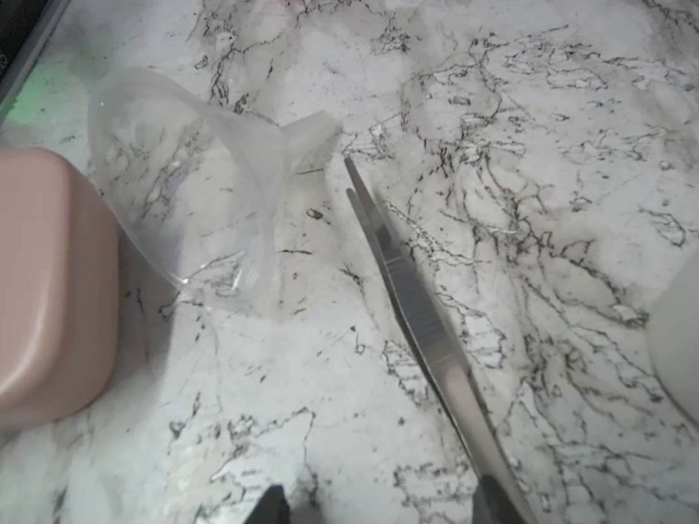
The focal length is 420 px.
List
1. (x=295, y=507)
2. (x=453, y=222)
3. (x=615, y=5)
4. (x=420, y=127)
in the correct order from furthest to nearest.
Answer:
(x=615, y=5) → (x=420, y=127) → (x=453, y=222) → (x=295, y=507)

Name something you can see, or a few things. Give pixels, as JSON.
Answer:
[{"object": "small clear funnel-shaped vessel", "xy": [193, 203]}]

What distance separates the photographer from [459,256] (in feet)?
0.440

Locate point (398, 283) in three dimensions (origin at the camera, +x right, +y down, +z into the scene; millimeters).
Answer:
(16, 6, 130)

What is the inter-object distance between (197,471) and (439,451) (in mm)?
61

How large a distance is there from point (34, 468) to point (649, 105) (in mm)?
236

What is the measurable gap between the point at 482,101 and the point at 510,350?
0.105 meters

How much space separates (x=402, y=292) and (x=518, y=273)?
0.037 m

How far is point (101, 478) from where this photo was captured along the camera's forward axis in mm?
109

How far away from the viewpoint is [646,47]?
184 millimetres

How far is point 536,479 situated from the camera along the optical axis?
0.098 m

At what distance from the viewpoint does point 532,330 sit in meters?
0.118

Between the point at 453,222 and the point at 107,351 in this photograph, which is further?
the point at 453,222

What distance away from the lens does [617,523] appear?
0.091 m

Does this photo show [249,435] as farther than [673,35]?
No

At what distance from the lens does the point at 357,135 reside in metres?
0.169

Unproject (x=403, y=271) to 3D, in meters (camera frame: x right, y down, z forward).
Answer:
(0.018, 0.003, 0.132)

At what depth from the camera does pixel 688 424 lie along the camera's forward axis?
0.330 ft
